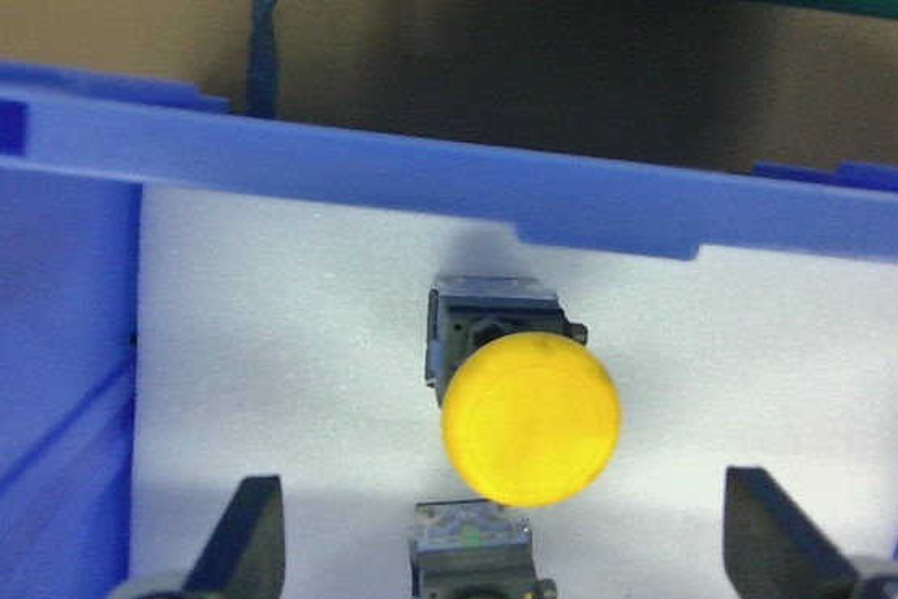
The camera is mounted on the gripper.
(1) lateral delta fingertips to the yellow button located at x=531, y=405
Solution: 0.007 m right
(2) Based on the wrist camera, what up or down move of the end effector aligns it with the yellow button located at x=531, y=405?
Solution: 0.019 m up
